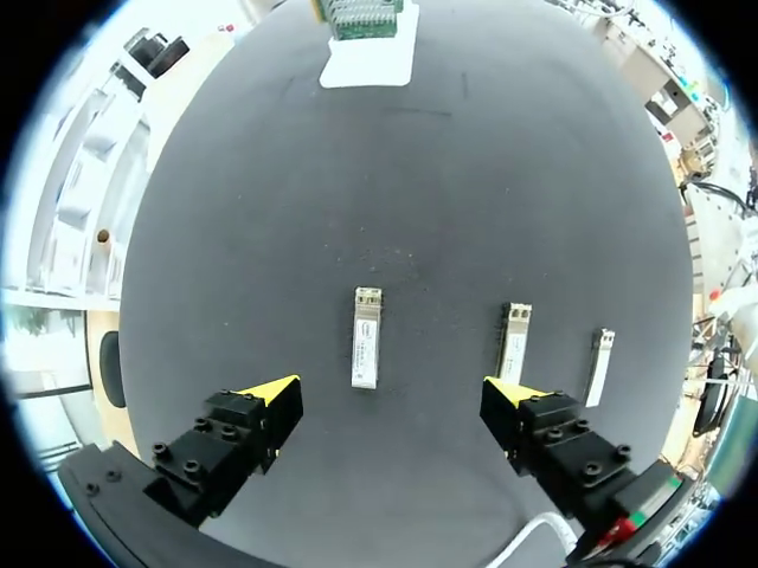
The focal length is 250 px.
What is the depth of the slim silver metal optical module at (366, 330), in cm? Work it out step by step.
Real span ~ 5.7 cm
Opposite edges: (364, 387), (369, 288)
Span in pixels = sqrt((369 - 364)**2 + (387 - 288)**2) = 99 px
Distance from the camera = focal length * real span / span in pixels = 250 * 5.7 / 99 = 14.4 cm
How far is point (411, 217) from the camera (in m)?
0.146
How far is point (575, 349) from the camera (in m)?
0.132
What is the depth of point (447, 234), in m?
0.144
